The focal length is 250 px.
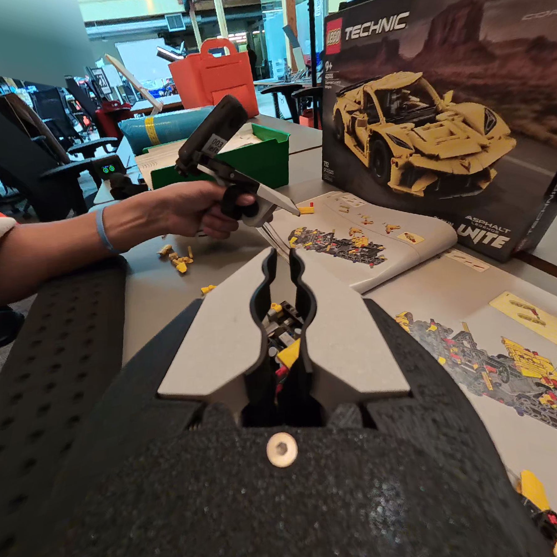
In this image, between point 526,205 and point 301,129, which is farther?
point 301,129

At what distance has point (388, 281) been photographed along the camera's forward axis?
0.965ft

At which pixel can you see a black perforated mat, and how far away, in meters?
[51, 349], 0.264 meters

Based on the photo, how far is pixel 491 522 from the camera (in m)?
0.040

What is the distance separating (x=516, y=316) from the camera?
235 mm

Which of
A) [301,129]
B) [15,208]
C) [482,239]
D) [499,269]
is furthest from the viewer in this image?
[15,208]

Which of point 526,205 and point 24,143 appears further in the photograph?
point 24,143

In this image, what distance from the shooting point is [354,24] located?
0.354 meters

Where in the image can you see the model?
[283,327]

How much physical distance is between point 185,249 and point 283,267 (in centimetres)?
18.0

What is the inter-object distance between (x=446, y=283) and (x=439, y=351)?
0.313 feet

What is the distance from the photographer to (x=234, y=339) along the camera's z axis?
0.261 feet

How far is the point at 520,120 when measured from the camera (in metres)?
0.233

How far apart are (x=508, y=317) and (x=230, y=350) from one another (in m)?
0.287

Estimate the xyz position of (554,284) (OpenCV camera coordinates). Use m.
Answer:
(0.297, 0.007, 0.260)

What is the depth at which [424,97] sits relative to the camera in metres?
0.302

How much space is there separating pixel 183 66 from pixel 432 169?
1369 mm

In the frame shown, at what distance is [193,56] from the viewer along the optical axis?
109.3 cm

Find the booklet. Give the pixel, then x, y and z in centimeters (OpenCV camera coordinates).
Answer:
(359,223), at (13.1, -8.7, 39.6)

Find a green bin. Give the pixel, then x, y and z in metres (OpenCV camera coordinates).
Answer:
(256,161), at (-0.044, -0.236, 0.509)

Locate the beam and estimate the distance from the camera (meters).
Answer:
(306, 209), 0.340 meters

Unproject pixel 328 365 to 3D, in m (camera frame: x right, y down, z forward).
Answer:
(0.014, 0.024, 0.070)
